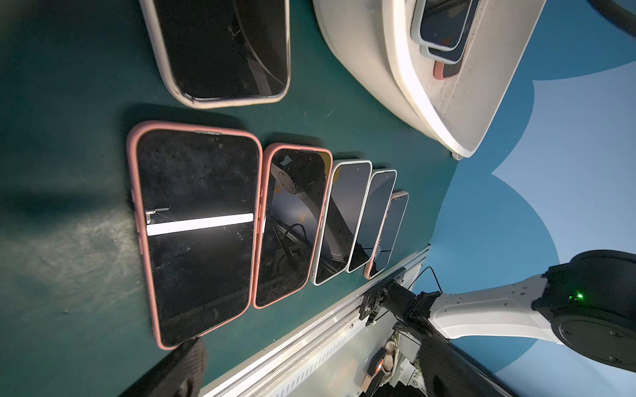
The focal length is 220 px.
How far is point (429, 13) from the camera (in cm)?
22.8
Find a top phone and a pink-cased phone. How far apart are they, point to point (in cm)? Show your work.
Top phone: pixel (219, 42), depth: about 11.5 cm
Pink-cased phone: pixel (144, 127), depth: about 10.8 cm
Offset in the image plane: about 5.5 cm
Depth offset = 11.5 - 10.8 = 0.7 cm
Distance = sqrt(offset in the image plane^2 + depth offset^2) = sqrt(5.5^2 + 0.7^2) = 5.5 cm
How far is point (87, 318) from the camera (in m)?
0.126
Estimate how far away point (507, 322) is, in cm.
29.1
